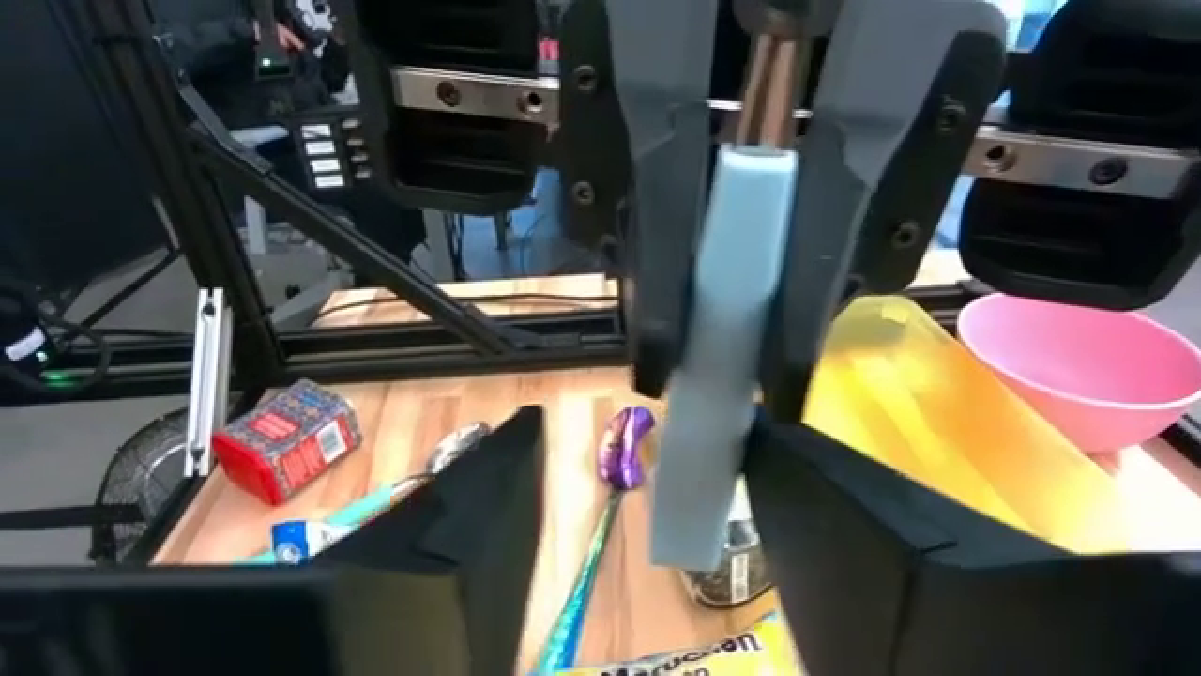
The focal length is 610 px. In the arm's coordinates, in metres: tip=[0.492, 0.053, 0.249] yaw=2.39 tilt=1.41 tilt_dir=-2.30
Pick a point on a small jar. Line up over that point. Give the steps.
Small jar: at (727, 588)
Going straight down, the gripper lands at: (656, 437)
Error right in the picture ≈ 0.038 m
Error up in the picture ≈ 0.141 m (measured in the arm's xy plane; from this camera angle, the point appears below the landing spot)
Picture right, in the arm's axes = (cos(yaw), sin(yaw)) = (cos(2.39), sin(2.39)) = (-0.731, 0.683)
Picture up, in the arm's axes = (-sin(yaw), cos(yaw)) = (-0.683, -0.731)
Move = error right × picture right + error up × picture up = 0.038 × (-0.731, 0.683) + 0.141 × (-0.683, -0.731) = (-0.124, -0.077) m
Goal = tip + move = (0.492, 0.053) + (-0.124, -0.077) = (0.368, -0.024) m
Distance to move = √((-0.124)² + (-0.077)²) = 0.146 m
Lined up before moving (within 0.02 m)? 0.146 ≥ 0.02, so no
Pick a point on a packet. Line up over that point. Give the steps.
Packet: at (757, 650)
Going straight down, the gripper lands at: (656, 437)
Error right in the picture ≈ 0.043 m
Error up in the picture ≈ 0.091 m (measured in the arm's xy plane; from this camera angle, the point appears below the landing spot)
Picture right, in the arm's axes = (cos(yaw), sin(yaw)) = (cos(2.39), sin(2.39)) = (-0.731, 0.683)
Picture up, in the arm's axes = (-sin(yaw), cos(yaw)) = (-0.683, -0.731)
Move = error right × picture right + error up × picture up = 0.043 × (-0.731, 0.683) + 0.091 × (-0.683, -0.731) = (-0.094, -0.037) m
Goal = tip + move = (0.492, 0.053) + (-0.094, -0.037) = (0.398, 0.016) m
Distance to move = √((-0.094)² + (-0.037)²) = 0.101 m
Lined up before moving (within 0.02 m)? 0.101 ≥ 0.02, so no
